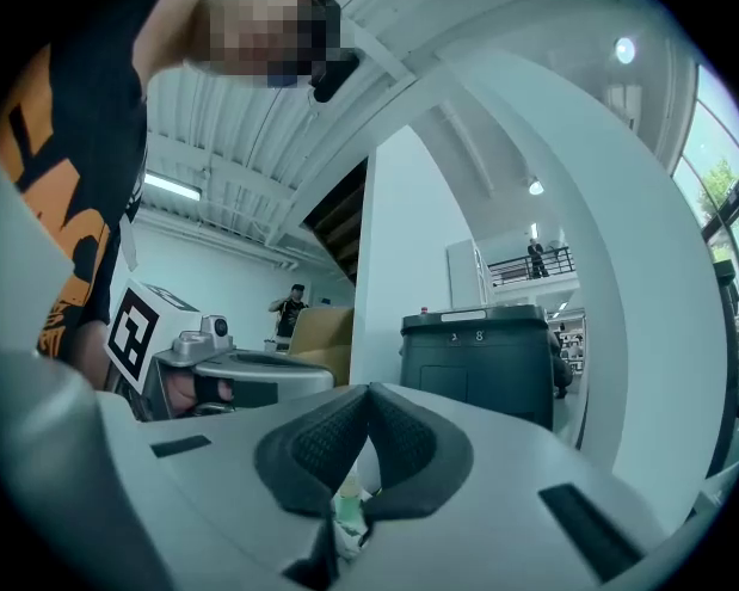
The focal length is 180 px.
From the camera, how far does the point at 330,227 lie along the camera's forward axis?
2.321 m

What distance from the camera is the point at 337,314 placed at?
861 mm

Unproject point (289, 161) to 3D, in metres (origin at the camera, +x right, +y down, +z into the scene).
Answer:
(-0.838, -1.391, 1.531)

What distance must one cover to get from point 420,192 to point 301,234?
5.699 ft

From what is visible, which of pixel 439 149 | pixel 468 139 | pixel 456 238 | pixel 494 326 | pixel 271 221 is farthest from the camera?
pixel 439 149

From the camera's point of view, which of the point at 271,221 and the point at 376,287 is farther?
the point at 271,221

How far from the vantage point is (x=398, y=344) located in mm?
939

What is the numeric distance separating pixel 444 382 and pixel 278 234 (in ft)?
9.019

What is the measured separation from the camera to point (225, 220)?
2388 mm

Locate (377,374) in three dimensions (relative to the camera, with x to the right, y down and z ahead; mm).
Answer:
(39, 371, 807)

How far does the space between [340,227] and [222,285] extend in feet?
7.841

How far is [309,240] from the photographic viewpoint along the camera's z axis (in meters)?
2.604

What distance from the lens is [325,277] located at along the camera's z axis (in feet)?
13.151

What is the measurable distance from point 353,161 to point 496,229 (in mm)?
5310

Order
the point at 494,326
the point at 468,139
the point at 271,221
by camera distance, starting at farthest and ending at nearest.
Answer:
1. the point at 468,139
2. the point at 271,221
3. the point at 494,326

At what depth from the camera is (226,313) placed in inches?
105.08

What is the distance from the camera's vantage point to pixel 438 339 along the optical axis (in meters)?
0.575

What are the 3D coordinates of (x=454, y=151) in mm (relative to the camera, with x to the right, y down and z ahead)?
(1931, -3304, 3217)

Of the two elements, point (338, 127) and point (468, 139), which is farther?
point (468, 139)

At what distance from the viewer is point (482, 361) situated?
46.8cm

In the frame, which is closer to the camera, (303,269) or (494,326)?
(494,326)

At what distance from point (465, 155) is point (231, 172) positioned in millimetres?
4609

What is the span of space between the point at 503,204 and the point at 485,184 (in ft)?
3.009
